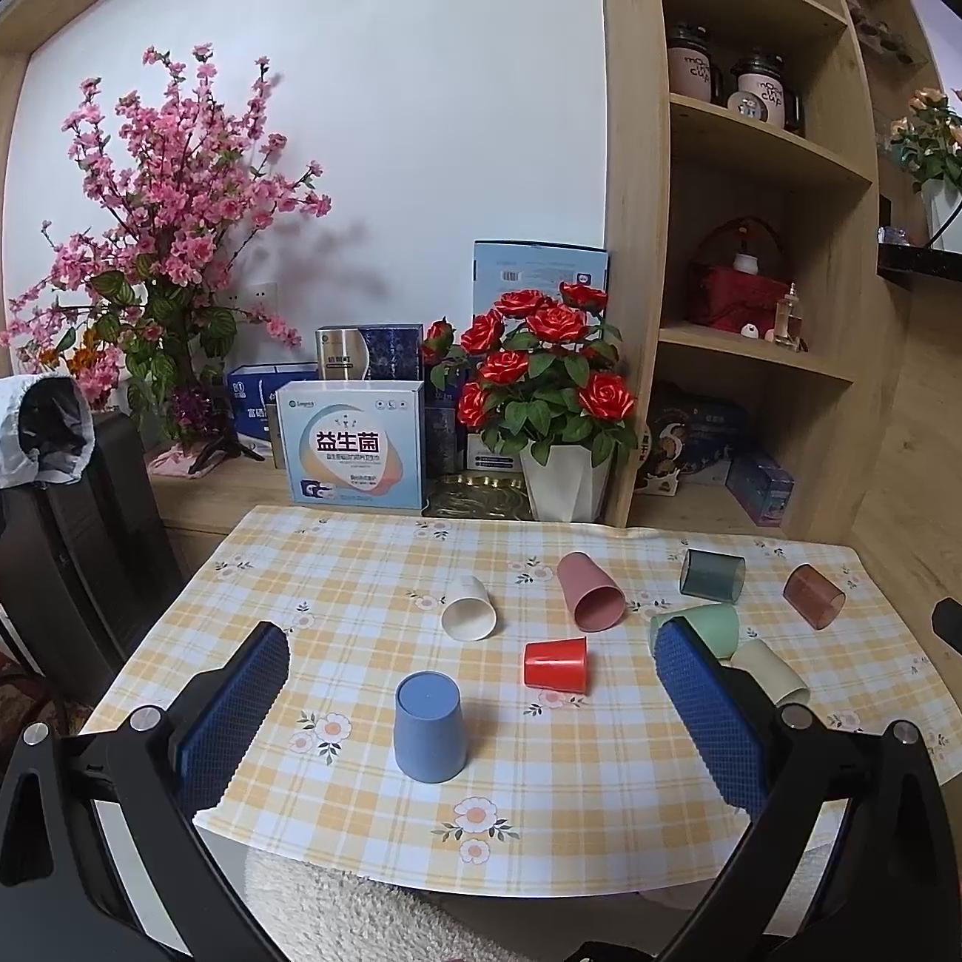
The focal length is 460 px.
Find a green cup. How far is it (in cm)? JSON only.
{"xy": [716, 622], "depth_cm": 47.0}
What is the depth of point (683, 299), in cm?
84.5
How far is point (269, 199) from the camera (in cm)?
72.8
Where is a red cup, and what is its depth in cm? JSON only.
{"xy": [556, 666], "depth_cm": 44.3}
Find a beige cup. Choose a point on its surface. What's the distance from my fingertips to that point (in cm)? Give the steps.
Where the fingertips would meet: pixel (468, 610), depth ≈ 13.1 cm
Beige cup: pixel (470, 616), depth ≈ 53.9 cm
Forward = object depth - fingertip depth = 53.9 - 13.1 = 40.8 cm
Right of the fingertips ≈ 0.2 cm
Down from the fingertips ≈ 11.6 cm
Distance = sqrt(forward^2 + right^2 + down^2) = sqrt(40.8^2 + 0.2^2 + 11.6^2) = 42.4 cm
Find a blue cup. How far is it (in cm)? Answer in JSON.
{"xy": [428, 719], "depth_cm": 32.5}
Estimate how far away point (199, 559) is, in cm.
83.8
